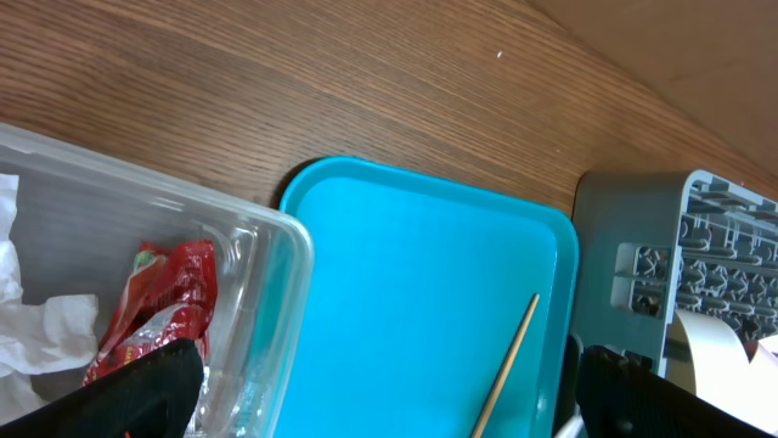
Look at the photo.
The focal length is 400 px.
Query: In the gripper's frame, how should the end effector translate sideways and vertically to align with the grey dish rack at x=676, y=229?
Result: right by 24.2 cm and down by 8.0 cm
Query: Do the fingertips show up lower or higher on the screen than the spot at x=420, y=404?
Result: higher
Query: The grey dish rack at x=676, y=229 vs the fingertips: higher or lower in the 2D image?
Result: higher
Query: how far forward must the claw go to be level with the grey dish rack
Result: 22.3 cm
